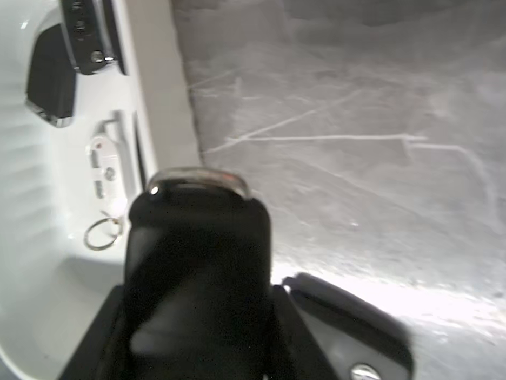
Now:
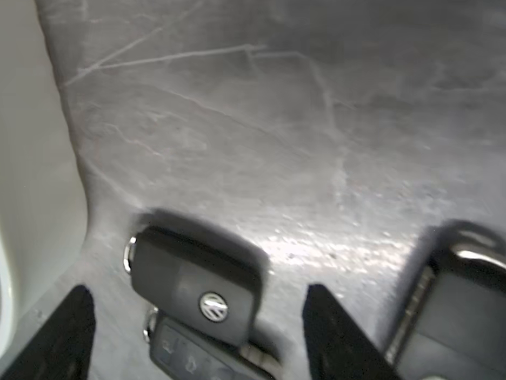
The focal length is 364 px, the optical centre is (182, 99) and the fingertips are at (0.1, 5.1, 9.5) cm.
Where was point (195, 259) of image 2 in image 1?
[345, 328]
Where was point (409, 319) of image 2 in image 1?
out of view
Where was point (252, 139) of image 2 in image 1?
[405, 221]
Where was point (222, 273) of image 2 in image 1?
[374, 346]
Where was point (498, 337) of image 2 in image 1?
out of view
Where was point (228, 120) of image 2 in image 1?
[382, 201]
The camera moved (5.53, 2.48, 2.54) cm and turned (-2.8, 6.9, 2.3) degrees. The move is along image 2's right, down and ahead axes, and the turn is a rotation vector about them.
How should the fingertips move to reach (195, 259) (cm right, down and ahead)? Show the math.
Same point in image 1: (345, 328)
Lens distortion: small
With the camera's turn undone = (345, 328) rotated by (2.8, -6.9, -2.3) degrees = (299, 289)
Shift in x = 299 - 195 = 104 px
Pixels from centre = 299 - 182 = 117 px
Depth = (focal length × move right - pixels from centre × move ahead) / shift = (364 × 5.53 - 117 × 2.54) / 104 = (2012.92 - 297.18) / 104 = 1715.74 / 104 = 16.5 cm
Right of the camera ≈ 0.6 cm
Down from the camera ≈ 6.7 cm
Offset = (right, down, depth) - fingertips = (0.6, 6.7, 16.5) - (0.1, 5.1, 9.5) = (0.5, 1.6, 7.0) cm
Between the fingers? no
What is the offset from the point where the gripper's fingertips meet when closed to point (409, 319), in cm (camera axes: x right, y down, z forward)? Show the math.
Same point in image 1: out of view, so can't triangulate
Depth ≈ 13.6 cm
Right of the camera ≈ 8.5 cm
Down from the camera ≈ 7.7 cm
Offset = (right, down, depth) - fingertips = (8.5, 7.7, 13.6) - (0.1, 5.1, 9.5) = (8.4, 2.6, 4.1) cm
Between the fingers? no
